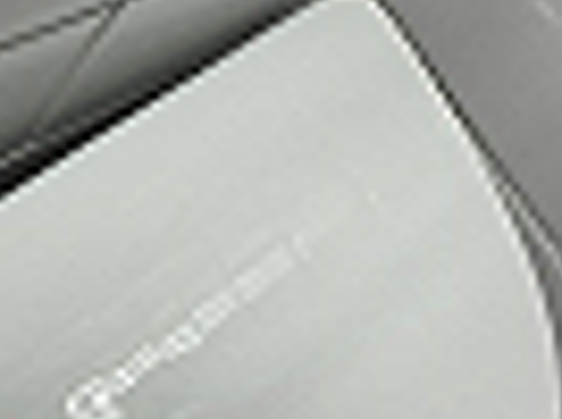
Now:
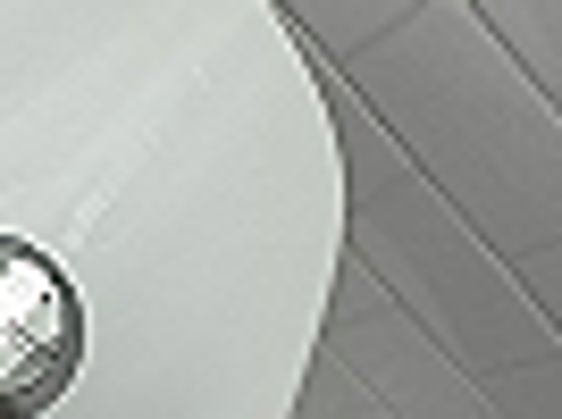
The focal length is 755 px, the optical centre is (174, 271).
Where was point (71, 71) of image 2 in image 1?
[249, 241]
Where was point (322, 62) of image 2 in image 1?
[540, 236]
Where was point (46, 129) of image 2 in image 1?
[209, 310]
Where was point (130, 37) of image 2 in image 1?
[322, 205]
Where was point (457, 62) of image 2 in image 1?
out of view
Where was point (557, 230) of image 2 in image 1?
out of view
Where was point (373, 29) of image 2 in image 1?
out of view
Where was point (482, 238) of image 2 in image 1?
out of view
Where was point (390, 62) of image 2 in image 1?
out of view
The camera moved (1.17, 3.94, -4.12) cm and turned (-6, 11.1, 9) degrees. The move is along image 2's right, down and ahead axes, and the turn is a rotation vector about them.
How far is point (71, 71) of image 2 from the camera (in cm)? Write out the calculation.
Match in image 1: (249, 241)
Lens distortion: small
Without the rotation = (249, 241) rotated by (6, -11.1, -9) degrees = (91, 161)
Disparity in y = 161 - 71 = 90 px
Pixels from centre = 161 - 271 = -110 px
Depth = (focal length × move down - pixels from centre × move ahead) / disparity = (755 × 3.94 - (-110) × (-4.12)) / 90 = (2974.7 - 453.2) / 90 = 2521.5 / 90 = 28.0 cm
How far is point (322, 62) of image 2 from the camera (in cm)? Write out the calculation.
Match in image 1: (540, 236)
Lens distortion: small
Without the rotation = (540, 236) rotated by (6, -11.1, -9) degrees = (362, 118)
Disparity in y = 118 - 62 = 56 px
Pixels from centre = 118 - 271 = -153 px
Depth = (focal length × move down - pixels from centre × move ahead) / disparity = (755 × 3.94 - (-153) × (-4.12)) / 56 = (2974.7 - 630.36) / 56 = 2344.34 / 56 = 41.9 cm
